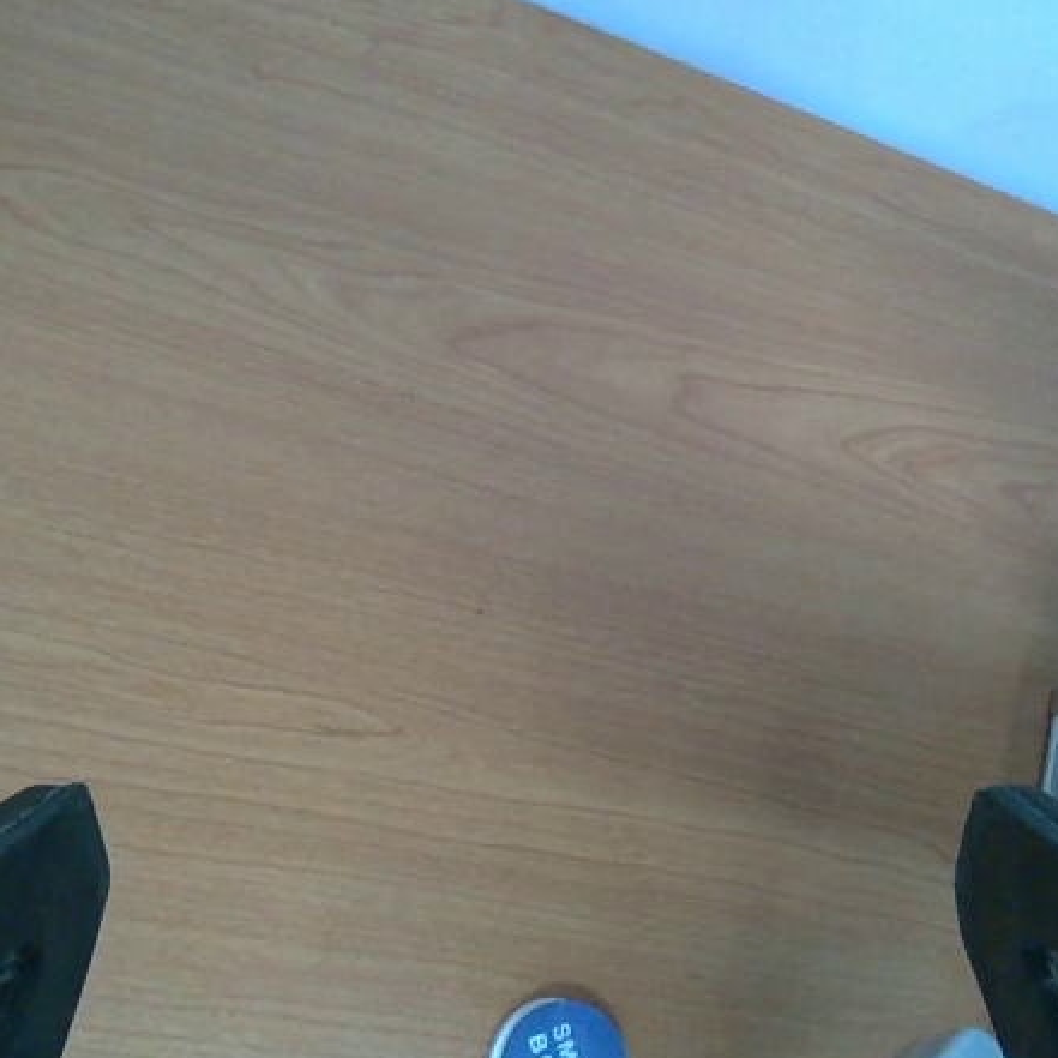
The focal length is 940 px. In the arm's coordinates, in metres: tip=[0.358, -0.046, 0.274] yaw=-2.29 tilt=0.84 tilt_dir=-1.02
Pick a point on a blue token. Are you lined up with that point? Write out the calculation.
Blue token: at (557, 1037)
Where the gripper would land if it went straight down: (299, 850)
Offset right in the picture ~ 0.092 m
Offset up in the picture ~ -0.061 m
Picture right, in the arm's axes = (cos(yaw), sin(yaw)) = (cos(-2.29), sin(-2.29)) = (-0.659, -0.752)
Picture up, in the arm's axes = (-sin(yaw), cos(yaw)) = (0.752, -0.659)
Move = offset right * picture right + offset up * picture up = 0.092 * (-0.659, -0.752) + (-0.061) * (0.752, -0.659) = (-0.106, -0.029) m
Target = tip + move = (0.358, -0.046) + (-0.106, -0.029) = (0.252, -0.075) m
Distance to move = sqrt((-0.106)**2 + (-0.029)**2) = 0.110 m
Lined up (within 0.02 m)? 0.110 >= 0.02, so no
